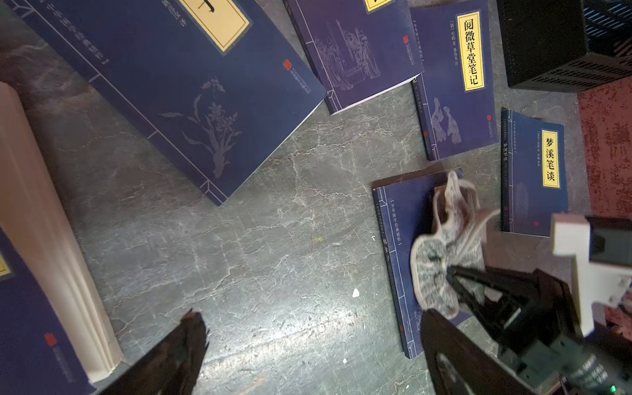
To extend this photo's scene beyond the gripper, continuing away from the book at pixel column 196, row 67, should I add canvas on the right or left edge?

right

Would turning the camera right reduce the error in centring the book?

no

